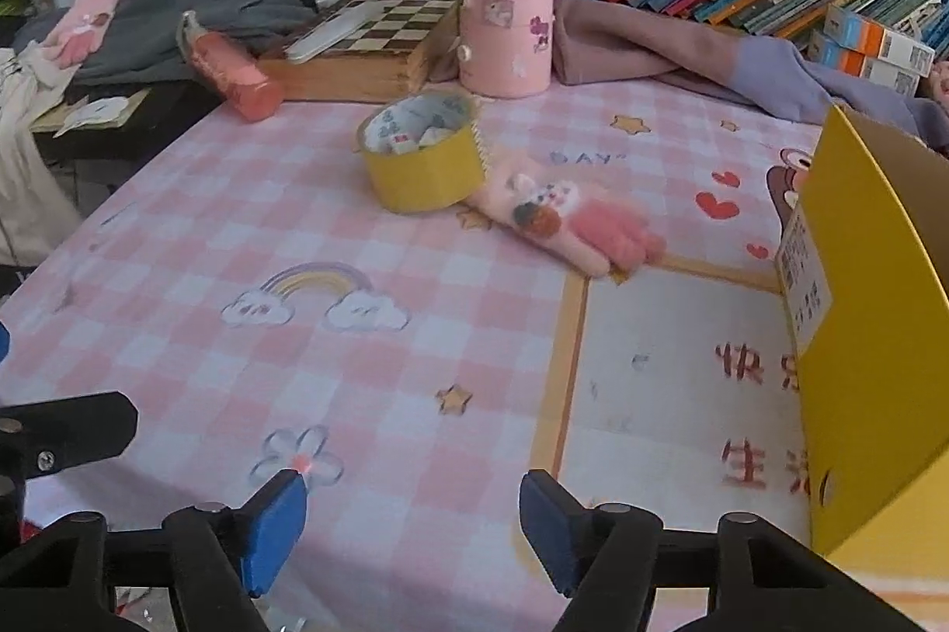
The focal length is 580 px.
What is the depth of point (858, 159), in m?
0.209
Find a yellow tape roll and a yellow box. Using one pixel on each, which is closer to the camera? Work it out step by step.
Yellow tape roll: at (430, 178), depth ~ 34.1 cm
Yellow box: at (905, 332), depth ~ 15.9 cm
Comparison: 15.9 < 34.1
Closer: yellow box
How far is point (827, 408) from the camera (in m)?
0.219
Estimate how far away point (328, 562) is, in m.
0.226
